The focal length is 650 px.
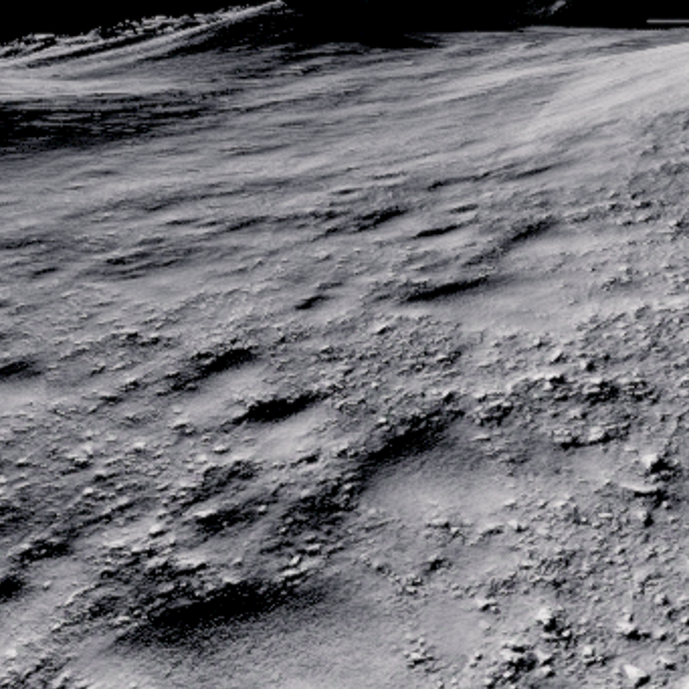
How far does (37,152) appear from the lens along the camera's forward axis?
1519 centimetres

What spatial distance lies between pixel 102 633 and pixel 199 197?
885 centimetres

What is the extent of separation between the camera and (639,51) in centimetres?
1872

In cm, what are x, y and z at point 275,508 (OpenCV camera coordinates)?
(-44, 102, 404)

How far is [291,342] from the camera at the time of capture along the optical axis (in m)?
6.05

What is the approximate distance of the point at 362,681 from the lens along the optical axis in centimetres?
293

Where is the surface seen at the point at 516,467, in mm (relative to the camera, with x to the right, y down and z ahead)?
(1037, 748, 4060)

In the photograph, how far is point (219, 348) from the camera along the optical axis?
19.9 feet

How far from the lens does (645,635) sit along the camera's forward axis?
118 inches

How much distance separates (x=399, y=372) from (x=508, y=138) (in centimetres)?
836

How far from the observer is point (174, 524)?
4032 mm

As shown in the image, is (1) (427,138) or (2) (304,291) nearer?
(2) (304,291)

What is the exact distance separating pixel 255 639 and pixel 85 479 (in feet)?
6.52

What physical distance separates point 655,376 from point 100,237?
7.89 meters

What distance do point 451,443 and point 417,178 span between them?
23.2ft

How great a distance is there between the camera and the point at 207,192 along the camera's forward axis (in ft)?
36.9

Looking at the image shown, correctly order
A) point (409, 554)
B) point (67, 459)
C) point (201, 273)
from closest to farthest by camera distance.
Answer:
1. point (409, 554)
2. point (67, 459)
3. point (201, 273)

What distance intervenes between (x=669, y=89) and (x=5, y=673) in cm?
1343

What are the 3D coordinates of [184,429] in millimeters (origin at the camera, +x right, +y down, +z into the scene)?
(-1250, 651, 4951)

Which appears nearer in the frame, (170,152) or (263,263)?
(263,263)

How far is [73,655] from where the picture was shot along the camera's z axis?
3215mm

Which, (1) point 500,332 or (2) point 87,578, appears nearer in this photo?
(2) point 87,578

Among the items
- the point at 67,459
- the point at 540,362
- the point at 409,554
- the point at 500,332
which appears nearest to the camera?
the point at 409,554
